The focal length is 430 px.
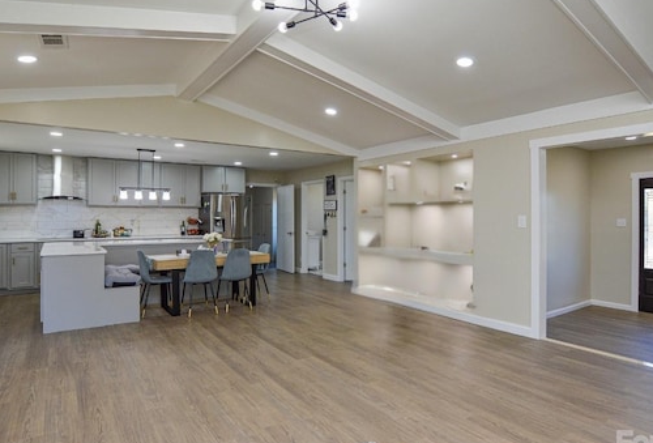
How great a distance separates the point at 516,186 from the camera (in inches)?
187

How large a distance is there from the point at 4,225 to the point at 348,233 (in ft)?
19.5

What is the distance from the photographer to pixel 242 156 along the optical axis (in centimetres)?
755

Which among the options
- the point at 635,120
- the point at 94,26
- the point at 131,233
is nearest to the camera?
the point at 94,26

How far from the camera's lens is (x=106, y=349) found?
420 centimetres

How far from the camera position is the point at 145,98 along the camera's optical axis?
5.19 m

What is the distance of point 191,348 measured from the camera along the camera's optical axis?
13.9ft

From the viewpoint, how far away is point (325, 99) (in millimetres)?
5199

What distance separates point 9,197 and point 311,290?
202 inches

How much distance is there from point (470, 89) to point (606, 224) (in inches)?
135

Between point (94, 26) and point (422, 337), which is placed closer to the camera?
point (94, 26)

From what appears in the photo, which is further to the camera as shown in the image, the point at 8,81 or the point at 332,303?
the point at 332,303

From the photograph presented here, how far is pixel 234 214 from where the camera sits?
29.0 feet

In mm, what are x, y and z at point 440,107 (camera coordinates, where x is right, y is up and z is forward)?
(1305, 1295, 4893)

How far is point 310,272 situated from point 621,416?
7.12 metres

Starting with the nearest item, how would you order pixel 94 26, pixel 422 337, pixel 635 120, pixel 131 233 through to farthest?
pixel 94 26, pixel 635 120, pixel 422 337, pixel 131 233

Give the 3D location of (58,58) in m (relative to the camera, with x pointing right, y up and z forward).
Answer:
(-2.31, 1.40, 3.74)

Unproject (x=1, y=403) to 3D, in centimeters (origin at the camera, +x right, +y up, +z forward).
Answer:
(-224, -125, 300)

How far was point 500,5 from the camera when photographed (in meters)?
2.95

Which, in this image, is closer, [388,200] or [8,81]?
[8,81]

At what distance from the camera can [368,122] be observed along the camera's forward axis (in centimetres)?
574

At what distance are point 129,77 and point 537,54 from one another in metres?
4.02

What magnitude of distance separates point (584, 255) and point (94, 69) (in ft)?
21.6
